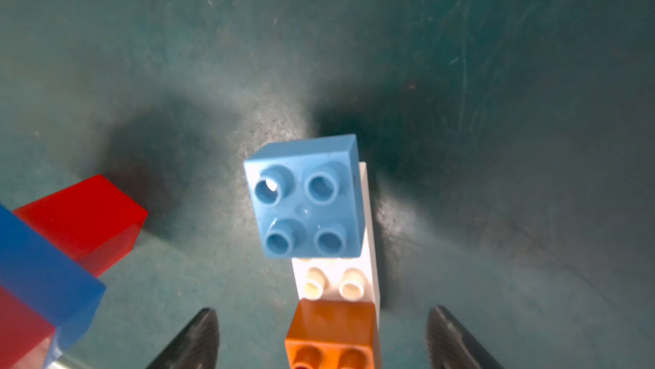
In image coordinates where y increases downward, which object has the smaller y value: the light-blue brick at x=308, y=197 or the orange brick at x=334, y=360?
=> The light-blue brick.
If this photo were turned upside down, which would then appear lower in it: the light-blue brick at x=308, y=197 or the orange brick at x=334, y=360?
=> The light-blue brick.
